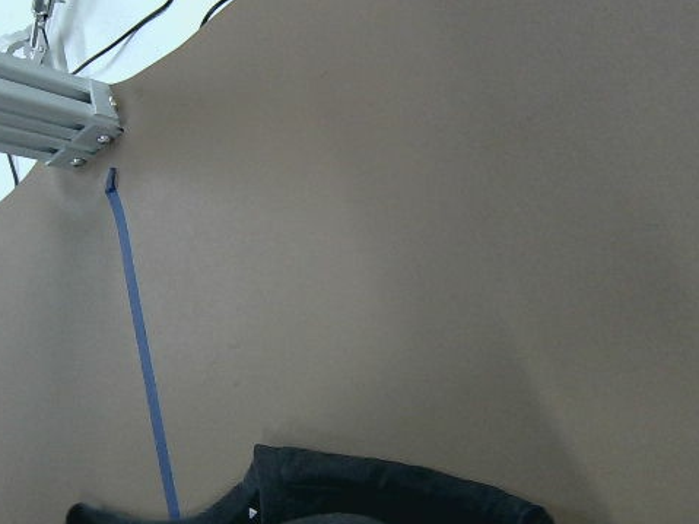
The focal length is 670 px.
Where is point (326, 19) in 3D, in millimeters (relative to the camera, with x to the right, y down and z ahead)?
(-12, -127, 358)

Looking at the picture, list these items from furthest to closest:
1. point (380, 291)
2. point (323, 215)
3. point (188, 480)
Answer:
point (188, 480)
point (323, 215)
point (380, 291)

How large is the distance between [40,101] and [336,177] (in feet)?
0.635

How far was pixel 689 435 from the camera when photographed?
0.234 m

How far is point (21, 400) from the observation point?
52.3cm

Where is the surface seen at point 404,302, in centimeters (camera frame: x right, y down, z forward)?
(2.6, 1.9, 31.4)

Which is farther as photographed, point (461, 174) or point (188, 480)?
point (188, 480)

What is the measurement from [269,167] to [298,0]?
9.1 centimetres

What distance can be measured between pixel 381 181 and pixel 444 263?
0.178 ft

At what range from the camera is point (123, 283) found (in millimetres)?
450

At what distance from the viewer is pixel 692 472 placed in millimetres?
232

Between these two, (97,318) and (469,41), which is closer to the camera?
(469,41)

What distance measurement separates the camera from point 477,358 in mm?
288

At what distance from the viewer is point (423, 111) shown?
0.315 meters

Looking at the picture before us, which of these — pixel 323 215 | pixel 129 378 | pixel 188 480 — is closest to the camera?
pixel 323 215

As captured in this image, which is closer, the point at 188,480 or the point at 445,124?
the point at 445,124

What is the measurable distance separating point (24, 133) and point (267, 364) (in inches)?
8.55

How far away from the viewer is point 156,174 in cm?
43.5

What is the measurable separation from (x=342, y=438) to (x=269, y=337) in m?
0.071

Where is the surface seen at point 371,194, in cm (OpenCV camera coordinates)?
(1.1, -3.3, 33.1)

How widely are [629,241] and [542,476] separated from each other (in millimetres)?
99

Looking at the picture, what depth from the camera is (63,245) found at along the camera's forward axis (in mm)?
499

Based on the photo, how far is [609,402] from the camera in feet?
0.828
